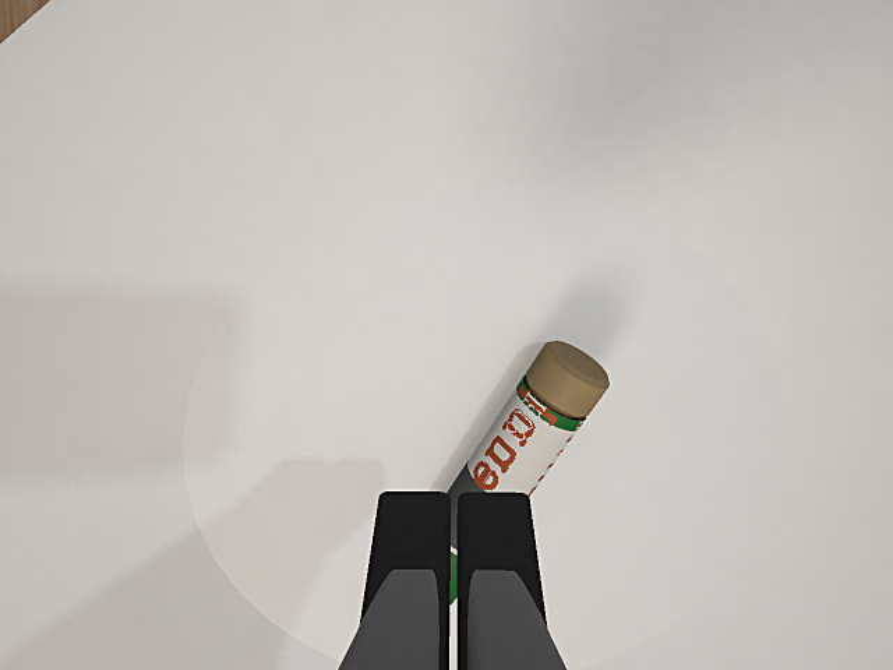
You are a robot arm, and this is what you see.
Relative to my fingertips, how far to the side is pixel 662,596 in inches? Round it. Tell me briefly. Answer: 2 in right or so.
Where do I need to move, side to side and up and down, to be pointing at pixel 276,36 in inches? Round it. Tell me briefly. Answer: 1 in left and 2 in up, roughly.
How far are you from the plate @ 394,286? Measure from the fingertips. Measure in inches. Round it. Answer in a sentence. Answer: Distance is 2 in.
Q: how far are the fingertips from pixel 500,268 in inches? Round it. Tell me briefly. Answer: Something like 2 in.
